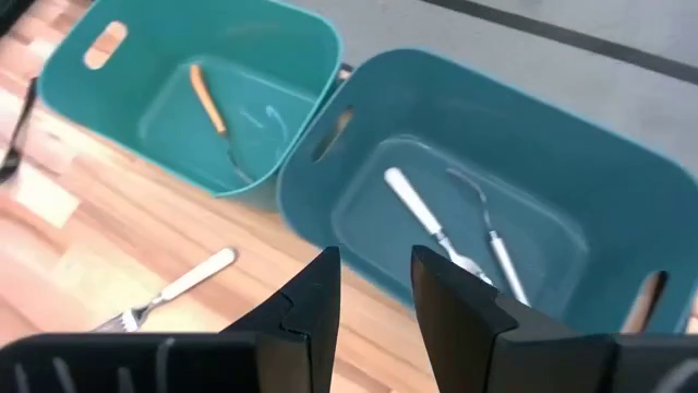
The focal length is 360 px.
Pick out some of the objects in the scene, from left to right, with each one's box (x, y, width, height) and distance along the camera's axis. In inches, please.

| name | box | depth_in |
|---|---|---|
| green plastic bin | [39, 0, 302, 209] | 16.7 |
| white handled fork | [93, 248, 144, 84] | 14.7 |
| blue plastic bin | [278, 50, 420, 283] | 12.5 |

